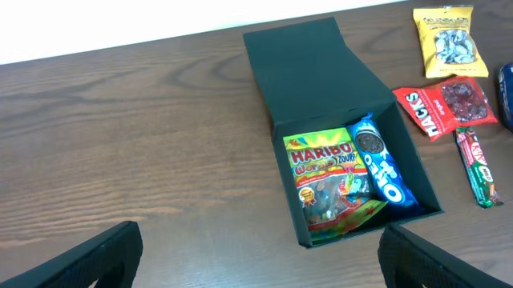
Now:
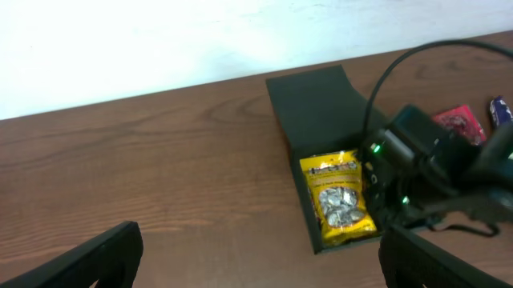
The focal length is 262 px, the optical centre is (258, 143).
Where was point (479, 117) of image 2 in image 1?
[485, 86]
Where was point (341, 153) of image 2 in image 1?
[332, 132]
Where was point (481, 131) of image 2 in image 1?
[485, 101]
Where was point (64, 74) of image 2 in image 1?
out of view
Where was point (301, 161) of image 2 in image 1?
[285, 140]
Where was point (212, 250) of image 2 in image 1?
[182, 241]
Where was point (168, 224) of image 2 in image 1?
[129, 213]
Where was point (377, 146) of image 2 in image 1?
moved
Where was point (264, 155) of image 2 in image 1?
[242, 129]
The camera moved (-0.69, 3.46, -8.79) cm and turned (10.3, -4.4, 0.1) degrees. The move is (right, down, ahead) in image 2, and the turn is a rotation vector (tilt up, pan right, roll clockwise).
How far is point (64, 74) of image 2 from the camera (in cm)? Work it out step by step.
Match in image 1: out of view, so can't triangulate
Depth by eye ≈ 59.7 cm
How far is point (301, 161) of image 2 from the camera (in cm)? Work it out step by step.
Match in image 1: (285, 140)
Lens distortion: small
Corrected for the turn = (285, 140) rotated by (-10.3, 4.4, -0.1) degrees = (306, 188)
Parallax in y = 188 − 161 = 27 px
Pixels from centre = 188 − 143 = 45 px
Depth = (focal length × move down − pixels from centre × move ahead) ÷ parallax = (262 × 3.46 − 45 × (-8.79)) ÷ 27 = (906.52 − (-395.55)) ÷ 27 = 1302.07 ÷ 27 = 48.2 cm
